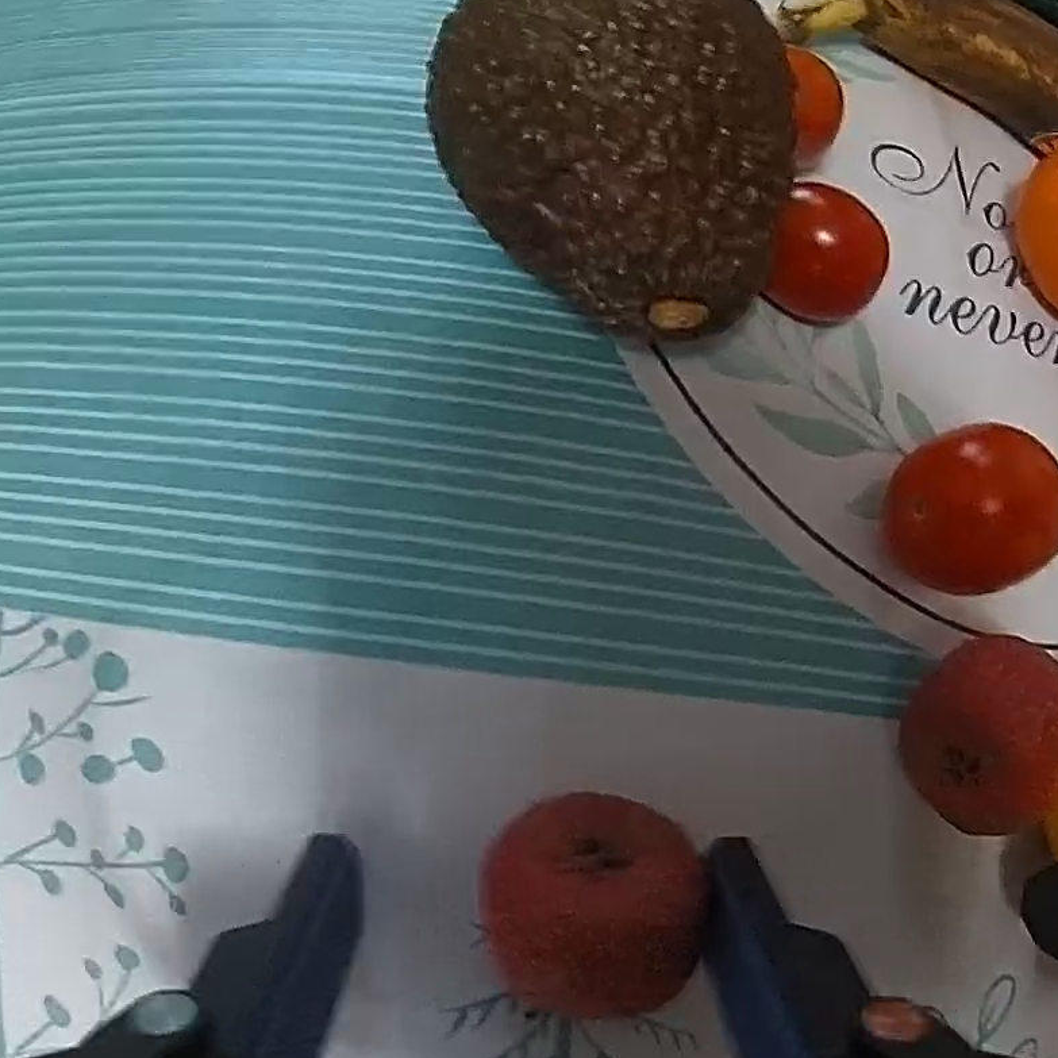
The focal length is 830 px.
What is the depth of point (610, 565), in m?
0.12
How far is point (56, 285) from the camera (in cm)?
11.7
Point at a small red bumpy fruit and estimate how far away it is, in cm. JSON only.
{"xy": [587, 883], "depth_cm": 10.0}
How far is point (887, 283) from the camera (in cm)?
14.5
